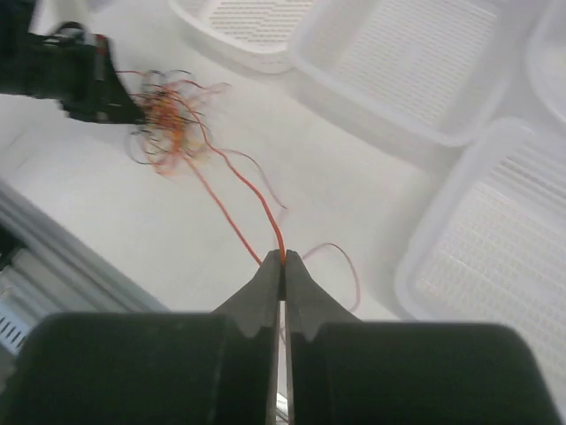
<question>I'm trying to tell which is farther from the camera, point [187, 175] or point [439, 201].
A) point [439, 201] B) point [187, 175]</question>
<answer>B)</answer>
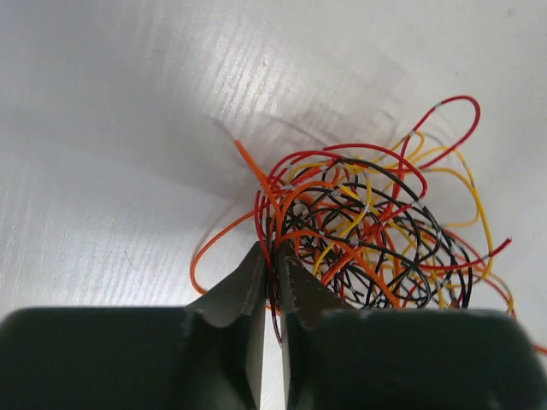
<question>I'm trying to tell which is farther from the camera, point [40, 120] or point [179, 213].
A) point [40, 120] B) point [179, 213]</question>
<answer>B)</answer>
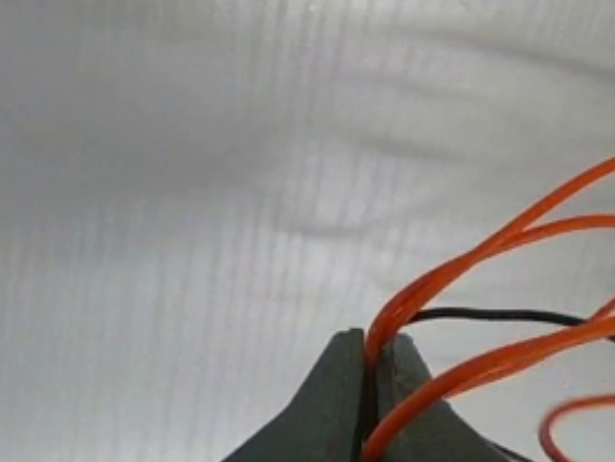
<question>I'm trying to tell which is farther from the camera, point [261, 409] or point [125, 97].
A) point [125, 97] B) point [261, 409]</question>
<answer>B)</answer>
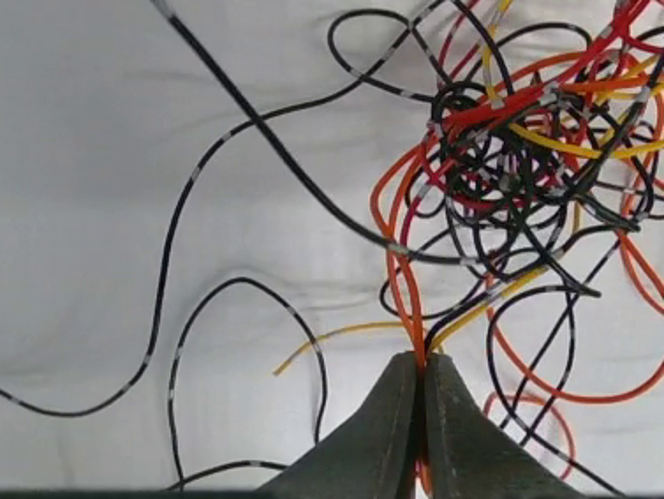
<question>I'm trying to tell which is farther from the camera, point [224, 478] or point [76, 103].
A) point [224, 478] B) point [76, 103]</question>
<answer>A)</answer>
